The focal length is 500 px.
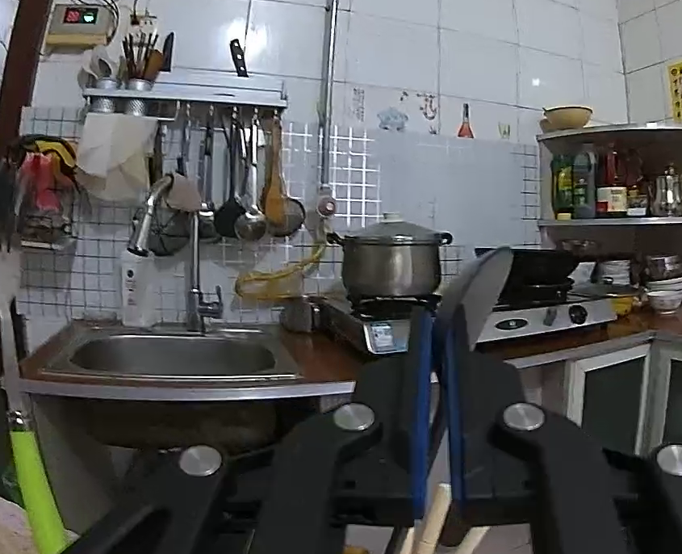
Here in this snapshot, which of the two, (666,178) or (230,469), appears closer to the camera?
(230,469)

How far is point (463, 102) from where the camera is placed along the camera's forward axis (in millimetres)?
1583

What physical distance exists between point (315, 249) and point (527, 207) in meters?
0.795

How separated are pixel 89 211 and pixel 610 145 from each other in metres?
1.712

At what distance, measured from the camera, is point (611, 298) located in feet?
4.021

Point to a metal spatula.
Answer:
(487, 285)

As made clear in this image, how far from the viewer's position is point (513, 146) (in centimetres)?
165.1

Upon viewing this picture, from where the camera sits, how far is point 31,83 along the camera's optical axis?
1195 millimetres

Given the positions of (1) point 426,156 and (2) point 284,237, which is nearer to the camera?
(2) point 284,237

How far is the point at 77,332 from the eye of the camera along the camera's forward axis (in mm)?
1155

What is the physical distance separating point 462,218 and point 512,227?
0.213 m

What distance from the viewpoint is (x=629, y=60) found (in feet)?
5.717

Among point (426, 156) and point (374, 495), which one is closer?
point (374, 495)

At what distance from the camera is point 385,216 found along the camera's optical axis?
60.17 inches

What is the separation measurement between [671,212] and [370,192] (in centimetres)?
100.7

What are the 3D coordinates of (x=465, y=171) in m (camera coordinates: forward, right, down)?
(1.602, 0.414, -0.351)

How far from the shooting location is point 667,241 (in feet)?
5.197

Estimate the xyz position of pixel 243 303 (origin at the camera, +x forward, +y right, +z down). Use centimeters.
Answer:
(138.1, -27.5, 7.8)
